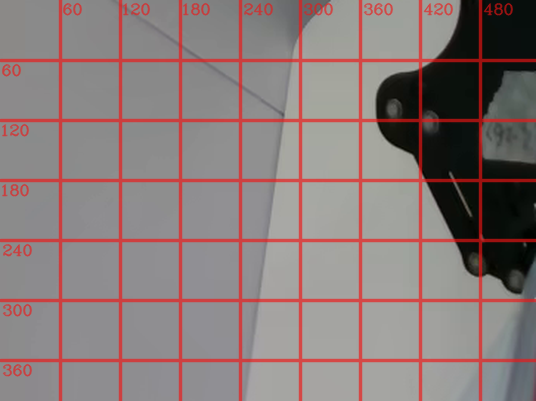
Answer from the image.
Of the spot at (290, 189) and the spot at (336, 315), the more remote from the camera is the spot at (290, 189).
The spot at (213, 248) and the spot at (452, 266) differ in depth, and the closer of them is the spot at (452, 266).
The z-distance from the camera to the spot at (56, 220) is 47.4 cm.
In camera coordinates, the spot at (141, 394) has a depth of 46.2 cm.
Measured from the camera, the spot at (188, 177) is 54.1 cm away.
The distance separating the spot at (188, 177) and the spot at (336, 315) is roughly 14.4 cm.
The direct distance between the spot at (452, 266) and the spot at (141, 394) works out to 18.0 cm.
